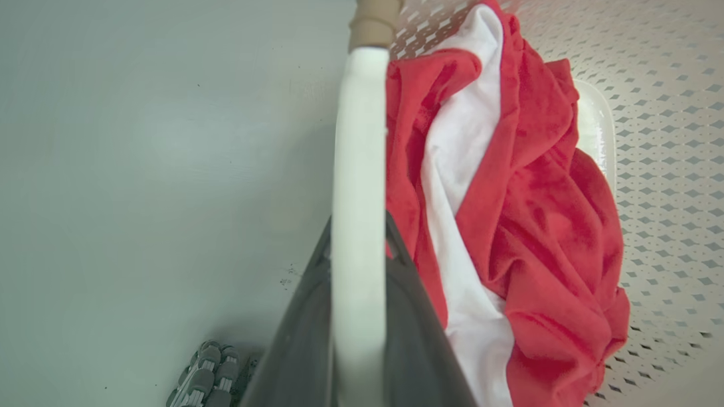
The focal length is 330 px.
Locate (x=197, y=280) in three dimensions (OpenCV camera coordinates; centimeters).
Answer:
(-18.7, 8.8, 36.6)

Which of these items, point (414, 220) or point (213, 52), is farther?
point (213, 52)

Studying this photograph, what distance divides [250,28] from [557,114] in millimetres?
351

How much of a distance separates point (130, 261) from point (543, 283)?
15.05 inches

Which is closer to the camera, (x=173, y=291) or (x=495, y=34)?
(x=495, y=34)

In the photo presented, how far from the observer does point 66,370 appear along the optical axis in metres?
0.34

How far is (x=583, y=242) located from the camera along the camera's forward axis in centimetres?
13.6

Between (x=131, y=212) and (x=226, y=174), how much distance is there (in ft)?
0.34

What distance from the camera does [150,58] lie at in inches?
13.02

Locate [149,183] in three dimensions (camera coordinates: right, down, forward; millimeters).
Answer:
(-224, -21, 338)

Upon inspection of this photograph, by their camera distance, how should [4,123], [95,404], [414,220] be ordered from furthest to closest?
[95,404], [4,123], [414,220]

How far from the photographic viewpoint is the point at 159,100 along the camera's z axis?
1.112ft

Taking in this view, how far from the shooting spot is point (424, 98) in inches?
4.67

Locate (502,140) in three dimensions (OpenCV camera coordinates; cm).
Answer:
(5.7, -2.5, 13.1)

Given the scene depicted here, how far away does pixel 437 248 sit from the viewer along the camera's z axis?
124 mm

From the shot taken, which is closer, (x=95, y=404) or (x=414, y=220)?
(x=414, y=220)

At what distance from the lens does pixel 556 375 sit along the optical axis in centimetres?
13.2

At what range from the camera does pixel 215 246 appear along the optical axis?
1.219 feet

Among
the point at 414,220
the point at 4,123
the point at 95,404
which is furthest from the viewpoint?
the point at 95,404

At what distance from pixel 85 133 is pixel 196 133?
0.10m

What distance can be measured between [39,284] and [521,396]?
435 millimetres

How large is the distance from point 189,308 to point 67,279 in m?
0.12

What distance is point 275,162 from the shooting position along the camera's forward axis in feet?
1.31
